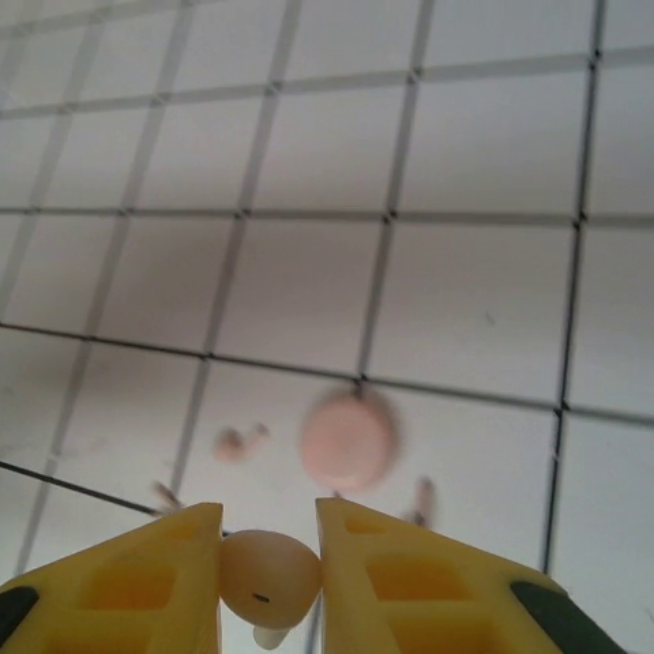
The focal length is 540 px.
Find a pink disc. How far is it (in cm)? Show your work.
Position in the image: (348, 440)
Endpoints: (304, 427), (391, 462)
Span in pixels = √((391 − 304)² + (462 − 427)²) = 94 px
True span ≈ 4.8 cm
Distance = focal length × true span / span in pixels = 540 × 4.8 / 94 = 27.6 cm
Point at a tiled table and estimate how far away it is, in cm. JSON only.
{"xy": [476, 327], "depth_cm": 28.4}
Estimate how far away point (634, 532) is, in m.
0.233
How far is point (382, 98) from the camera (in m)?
0.348
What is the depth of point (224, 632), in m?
0.290
